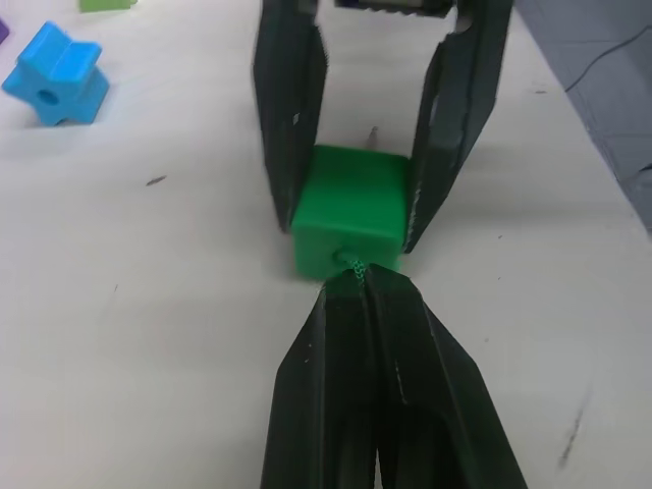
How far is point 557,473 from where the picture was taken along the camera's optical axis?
0.294ft

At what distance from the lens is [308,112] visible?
0.102 metres

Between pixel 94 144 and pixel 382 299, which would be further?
pixel 94 144

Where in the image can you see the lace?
(354, 265)

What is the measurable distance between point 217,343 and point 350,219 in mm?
51

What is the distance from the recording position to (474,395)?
0.201 feet

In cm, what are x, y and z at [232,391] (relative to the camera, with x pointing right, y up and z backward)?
(-2.5, -3.9, -10.4)

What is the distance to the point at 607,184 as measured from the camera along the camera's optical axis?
0.441ft

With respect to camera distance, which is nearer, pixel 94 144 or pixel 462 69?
pixel 462 69

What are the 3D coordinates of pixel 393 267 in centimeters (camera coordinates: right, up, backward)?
(1.7, -0.6, -10.6)

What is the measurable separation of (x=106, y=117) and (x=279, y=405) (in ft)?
0.543

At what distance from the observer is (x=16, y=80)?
15.6 cm

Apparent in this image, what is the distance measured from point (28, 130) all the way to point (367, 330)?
0.606ft

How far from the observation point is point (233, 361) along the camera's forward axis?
10.8 cm

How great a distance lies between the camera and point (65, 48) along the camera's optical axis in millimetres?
166

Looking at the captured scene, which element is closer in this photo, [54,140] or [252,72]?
[252,72]

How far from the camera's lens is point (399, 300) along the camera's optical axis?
0.077 metres

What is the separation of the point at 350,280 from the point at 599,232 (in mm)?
87
